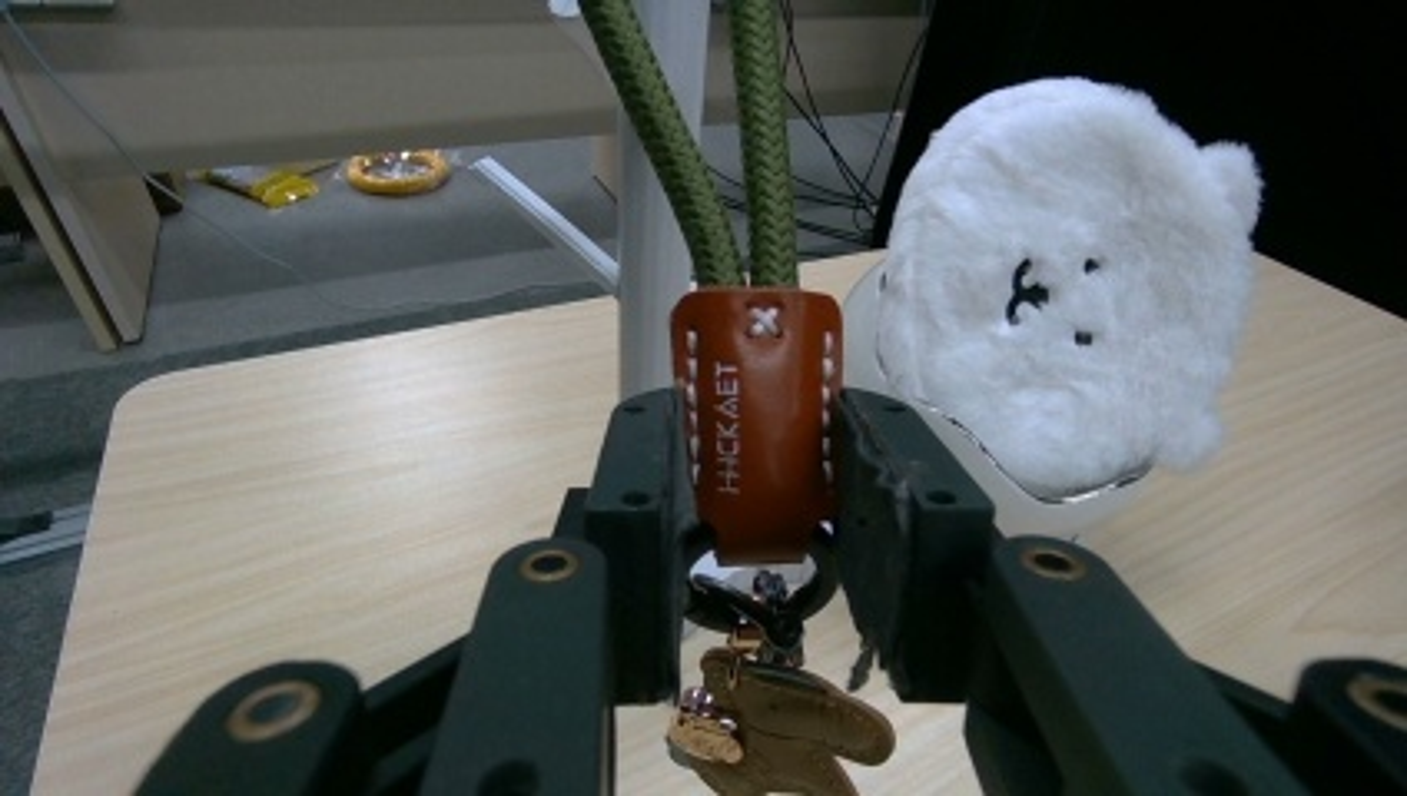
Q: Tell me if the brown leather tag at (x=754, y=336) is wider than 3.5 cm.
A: no
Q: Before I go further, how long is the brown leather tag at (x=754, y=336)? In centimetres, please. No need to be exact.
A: 3 cm
